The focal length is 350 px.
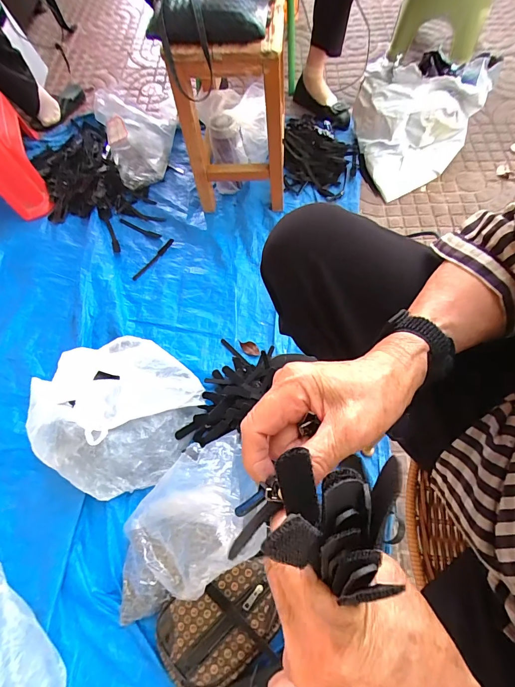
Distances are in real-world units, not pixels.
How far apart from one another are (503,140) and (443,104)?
0.884 feet

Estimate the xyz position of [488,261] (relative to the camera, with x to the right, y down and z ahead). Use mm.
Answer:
(187, -66, 284)

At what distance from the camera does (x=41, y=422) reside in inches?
24.86

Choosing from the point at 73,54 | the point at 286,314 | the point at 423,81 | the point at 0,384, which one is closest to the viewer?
the point at 286,314

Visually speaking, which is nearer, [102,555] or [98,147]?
[102,555]

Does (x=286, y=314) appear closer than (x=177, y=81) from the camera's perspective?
Yes

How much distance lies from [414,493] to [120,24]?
1.765 metres

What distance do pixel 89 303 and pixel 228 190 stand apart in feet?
1.563

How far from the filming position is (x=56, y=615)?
58.5 centimetres

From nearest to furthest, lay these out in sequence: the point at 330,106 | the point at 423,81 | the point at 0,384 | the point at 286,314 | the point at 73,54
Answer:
the point at 286,314 → the point at 0,384 → the point at 423,81 → the point at 330,106 → the point at 73,54

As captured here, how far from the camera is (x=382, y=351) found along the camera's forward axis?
0.248 metres

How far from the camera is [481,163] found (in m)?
0.947

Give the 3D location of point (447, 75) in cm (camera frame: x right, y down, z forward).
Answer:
(46.4, -65.4, 85.6)

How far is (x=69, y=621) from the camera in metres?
0.585

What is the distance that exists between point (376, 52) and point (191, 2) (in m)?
0.724

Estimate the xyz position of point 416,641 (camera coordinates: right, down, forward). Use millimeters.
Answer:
(74, 139, 163)

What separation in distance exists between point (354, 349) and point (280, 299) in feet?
0.341

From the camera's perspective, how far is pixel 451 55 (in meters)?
1.020

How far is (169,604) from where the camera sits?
1.839ft

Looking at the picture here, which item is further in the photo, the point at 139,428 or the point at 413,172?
the point at 413,172

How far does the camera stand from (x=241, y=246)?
2.976 feet

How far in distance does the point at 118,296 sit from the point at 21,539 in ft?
1.688

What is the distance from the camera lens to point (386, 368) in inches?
9.06
